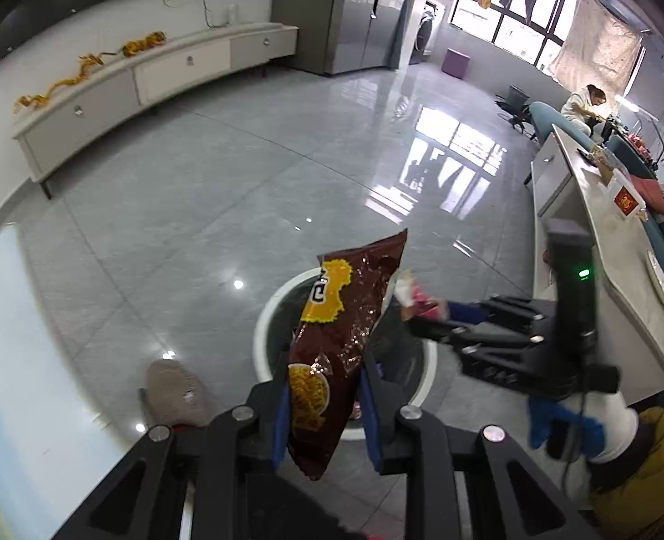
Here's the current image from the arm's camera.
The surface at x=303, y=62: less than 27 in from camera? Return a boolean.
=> False
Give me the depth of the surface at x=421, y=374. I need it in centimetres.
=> 36.1 cm.
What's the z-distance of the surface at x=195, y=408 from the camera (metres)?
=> 0.440 m.
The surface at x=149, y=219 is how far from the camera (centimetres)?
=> 75.8 cm.
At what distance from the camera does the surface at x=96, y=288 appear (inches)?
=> 23.5 in.
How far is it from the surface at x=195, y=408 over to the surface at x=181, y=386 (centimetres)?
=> 5.2 cm.
